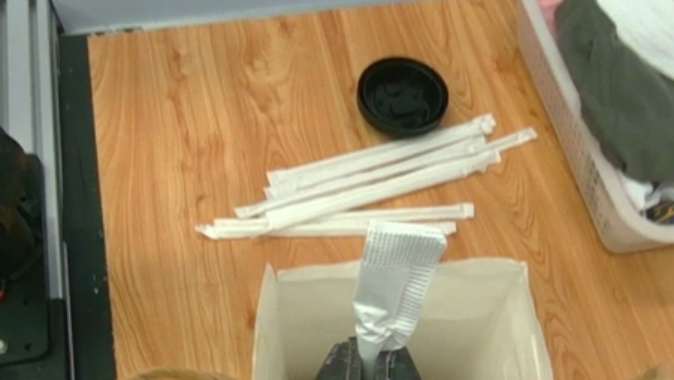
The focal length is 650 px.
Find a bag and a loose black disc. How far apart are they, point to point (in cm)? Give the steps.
Bag: pixel (499, 334), depth ≈ 32.2 cm
Loose black disc: pixel (405, 95), depth ≈ 65.3 cm
Offset across the image ≈ 21.7 cm
Depth offset = 65.3 - 32.2 = 33.1 cm
Total distance = √(offset across the image² + depth offset²) = √(21.7² + 33.1²) = 39.6 cm
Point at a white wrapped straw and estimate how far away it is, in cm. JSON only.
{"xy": [396, 277], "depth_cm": 12.9}
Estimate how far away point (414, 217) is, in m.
0.604
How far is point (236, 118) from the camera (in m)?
0.637
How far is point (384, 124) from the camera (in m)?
0.622
